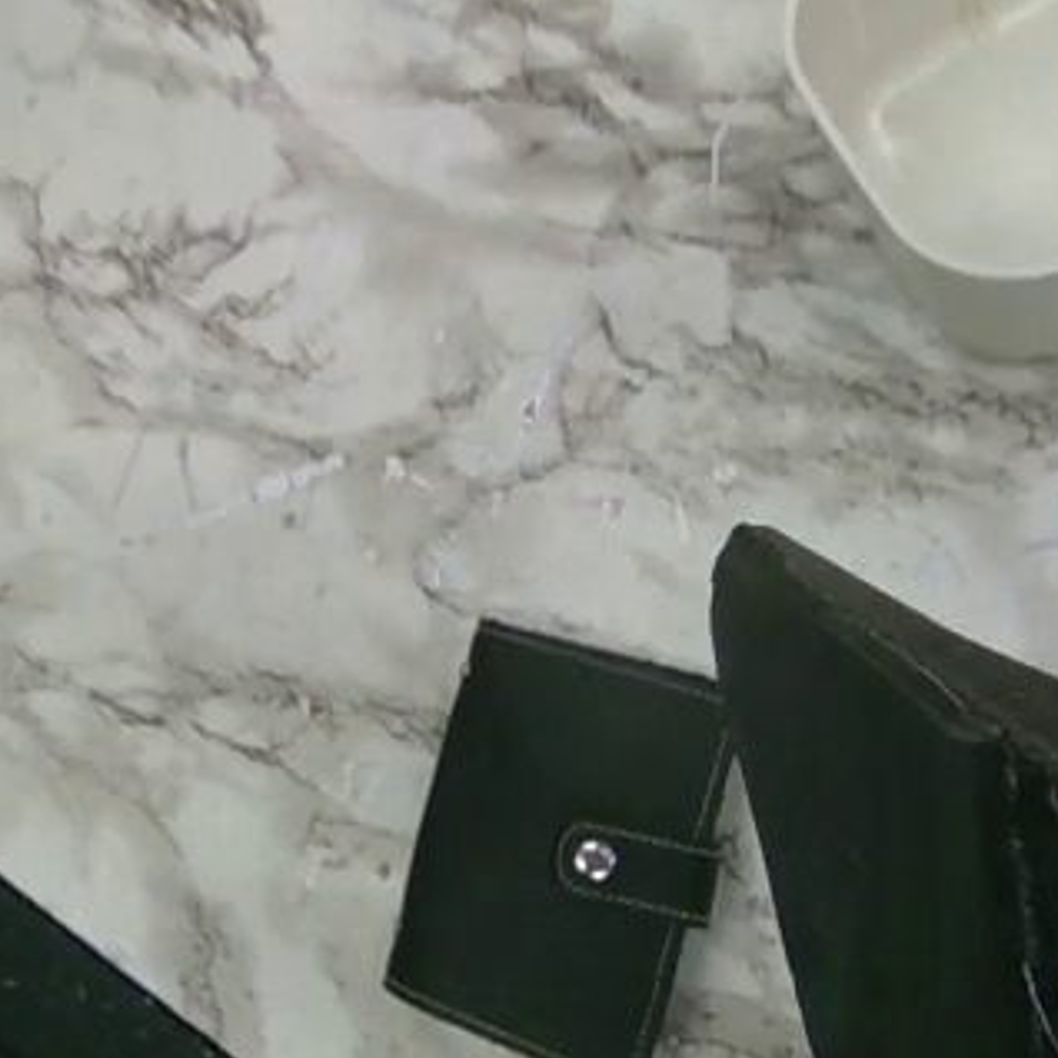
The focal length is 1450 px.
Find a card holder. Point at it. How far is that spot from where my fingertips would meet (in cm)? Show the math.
Where the fingertips would meet: pixel (289, 562), depth ≈ 14.9 cm
Card holder: pixel (563, 853), depth ≈ 37.6 cm
Ahead = object depth - fingertip depth = 37.6 - 14.9 = 22.7 cm
Right of the fingertips ≈ 6.3 cm
Down from the fingertips ≈ 10.5 cm
Straight-line distance = √(ahead² + right² + down²) = √(22.7² + 6.3² + 10.5²) = 25.8 cm
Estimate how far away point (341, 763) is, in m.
0.430
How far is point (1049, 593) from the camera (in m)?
0.363
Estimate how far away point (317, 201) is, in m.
0.486
